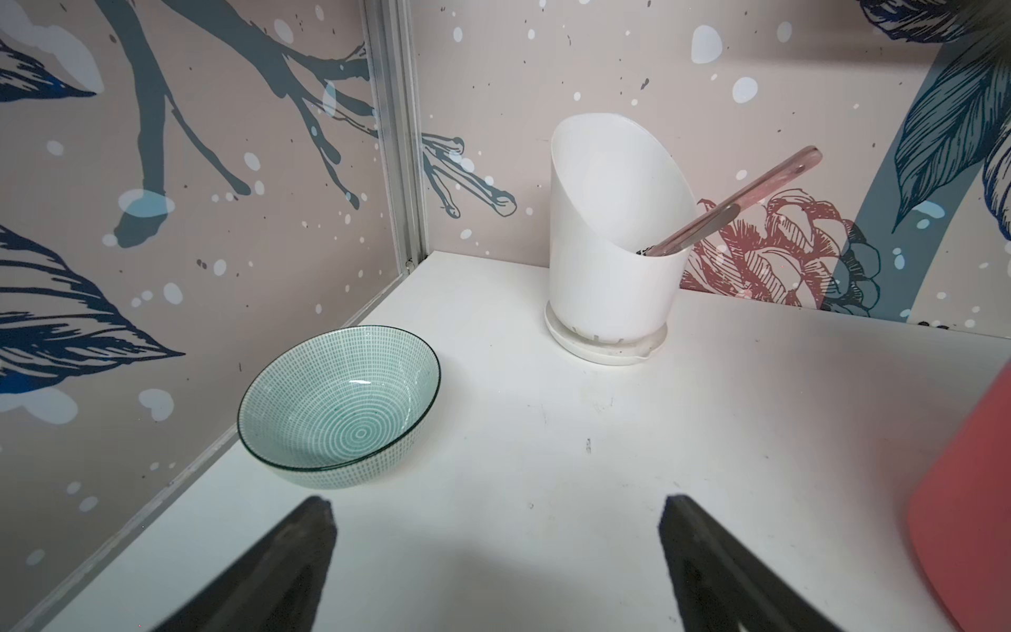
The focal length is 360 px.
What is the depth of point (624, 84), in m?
0.40
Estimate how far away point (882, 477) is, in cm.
23.5
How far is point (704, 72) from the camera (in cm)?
38.1
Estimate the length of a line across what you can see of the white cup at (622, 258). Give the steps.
True size: about 18.4 cm
Opposite edges: (621, 342), (624, 117)
Size in pixels = sqrt((624 - 621)^2 + (342 - 117)^2) = 225 px
